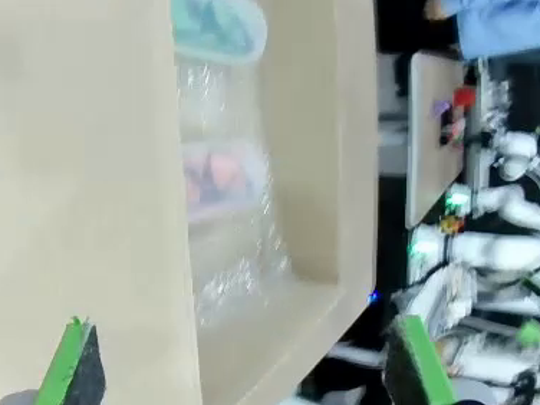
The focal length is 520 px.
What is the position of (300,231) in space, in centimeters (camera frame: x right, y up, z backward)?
(3.3, -3.1, -54.9)

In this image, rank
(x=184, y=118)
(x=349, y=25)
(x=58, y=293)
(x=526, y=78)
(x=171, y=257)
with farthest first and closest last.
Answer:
(x=526, y=78) > (x=349, y=25) > (x=184, y=118) > (x=171, y=257) > (x=58, y=293)

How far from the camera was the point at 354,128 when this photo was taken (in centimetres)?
81.6

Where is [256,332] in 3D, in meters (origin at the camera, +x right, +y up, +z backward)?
(-0.011, -0.112, -0.438)

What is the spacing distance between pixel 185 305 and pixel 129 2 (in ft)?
0.567

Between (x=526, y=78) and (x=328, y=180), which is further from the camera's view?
(x=526, y=78)

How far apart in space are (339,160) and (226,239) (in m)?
0.139

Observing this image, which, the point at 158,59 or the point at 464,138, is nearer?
the point at 158,59

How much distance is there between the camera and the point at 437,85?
7.071 ft

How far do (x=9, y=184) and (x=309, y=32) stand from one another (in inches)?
13.54

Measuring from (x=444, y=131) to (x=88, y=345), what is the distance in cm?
234.7

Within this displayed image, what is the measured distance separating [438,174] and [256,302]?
6.351ft

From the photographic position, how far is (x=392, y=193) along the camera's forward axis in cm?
232.3

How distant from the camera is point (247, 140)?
0.504 metres

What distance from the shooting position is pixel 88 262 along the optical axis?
26.6 cm

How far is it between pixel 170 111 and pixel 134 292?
0.335 ft

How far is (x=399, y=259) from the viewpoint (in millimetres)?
2110

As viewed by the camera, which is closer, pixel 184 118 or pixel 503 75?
pixel 184 118

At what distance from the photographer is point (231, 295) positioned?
0.490 m

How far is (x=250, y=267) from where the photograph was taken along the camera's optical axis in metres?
0.520

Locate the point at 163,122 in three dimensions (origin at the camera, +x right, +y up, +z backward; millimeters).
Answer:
(-57, 43, -271)

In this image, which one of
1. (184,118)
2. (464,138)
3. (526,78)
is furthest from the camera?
(526,78)

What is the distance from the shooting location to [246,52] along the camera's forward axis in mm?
456
